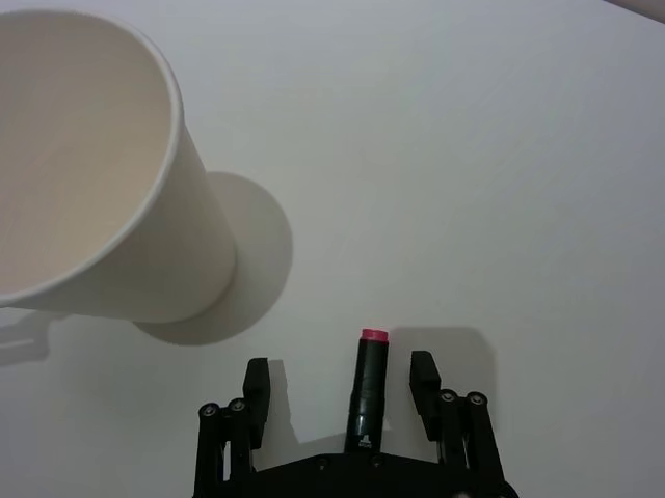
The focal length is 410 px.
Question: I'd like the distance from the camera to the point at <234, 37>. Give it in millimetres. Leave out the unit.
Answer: 268

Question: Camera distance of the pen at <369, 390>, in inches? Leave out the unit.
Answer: 7.1

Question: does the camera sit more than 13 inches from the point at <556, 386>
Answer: No.

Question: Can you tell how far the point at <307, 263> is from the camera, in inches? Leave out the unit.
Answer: 8.6

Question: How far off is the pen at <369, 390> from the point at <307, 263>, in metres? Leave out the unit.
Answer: 0.074

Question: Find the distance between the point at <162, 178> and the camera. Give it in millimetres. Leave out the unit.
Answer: 105

